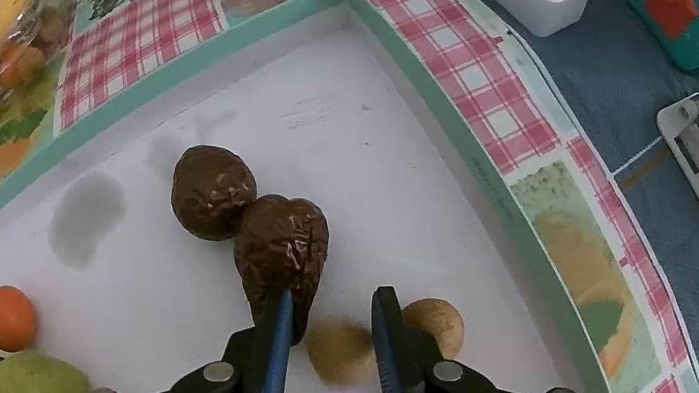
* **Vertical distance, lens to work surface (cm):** 15.3
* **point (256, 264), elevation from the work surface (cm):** 3.1
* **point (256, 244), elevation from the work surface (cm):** 3.3
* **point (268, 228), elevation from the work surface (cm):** 3.4
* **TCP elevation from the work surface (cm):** 2.1
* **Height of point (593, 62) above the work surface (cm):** 0.0
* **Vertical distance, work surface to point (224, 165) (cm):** 3.1
